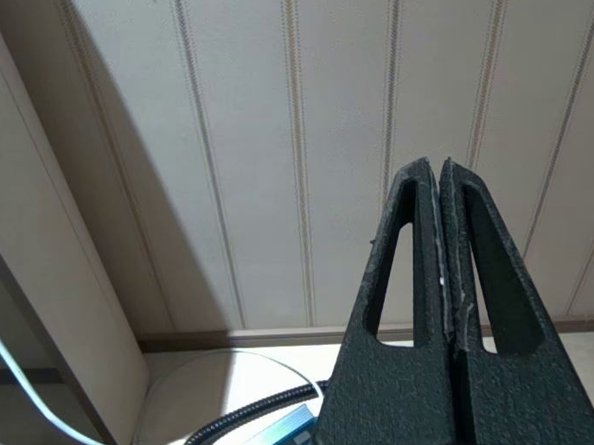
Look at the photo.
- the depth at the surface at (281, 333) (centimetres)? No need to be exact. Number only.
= 104
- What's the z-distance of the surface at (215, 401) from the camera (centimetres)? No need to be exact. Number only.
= 97
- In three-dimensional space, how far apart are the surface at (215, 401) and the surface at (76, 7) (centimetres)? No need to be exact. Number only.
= 64
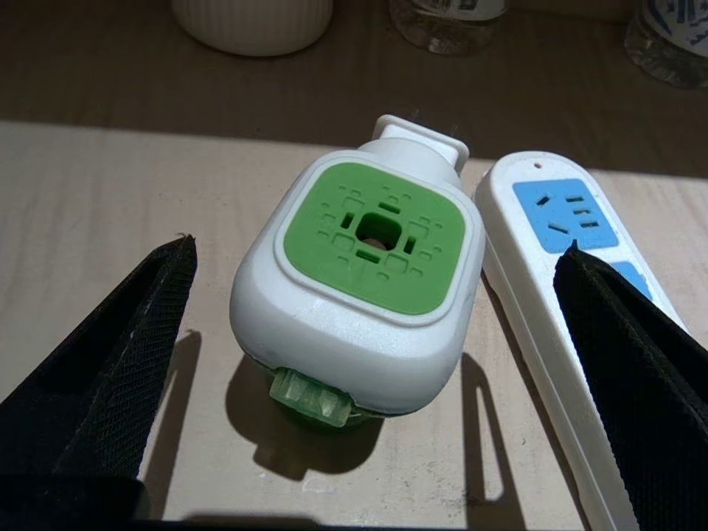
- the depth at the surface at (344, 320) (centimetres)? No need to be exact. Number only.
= 9
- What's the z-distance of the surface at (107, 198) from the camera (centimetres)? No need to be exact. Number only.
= 19
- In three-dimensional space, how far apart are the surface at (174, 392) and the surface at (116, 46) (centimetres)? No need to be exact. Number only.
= 18
